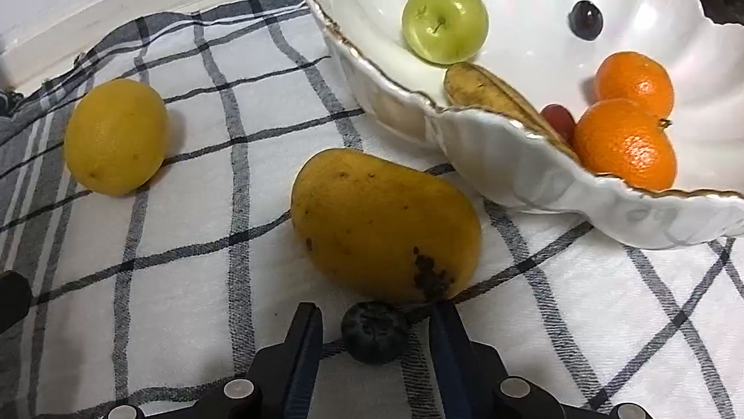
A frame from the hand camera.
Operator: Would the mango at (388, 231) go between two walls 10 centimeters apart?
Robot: Yes.
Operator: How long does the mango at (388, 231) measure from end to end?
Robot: 6.5 centimeters.
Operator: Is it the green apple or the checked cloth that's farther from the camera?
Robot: The green apple.
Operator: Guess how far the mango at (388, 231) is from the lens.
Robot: 11.5 centimeters.
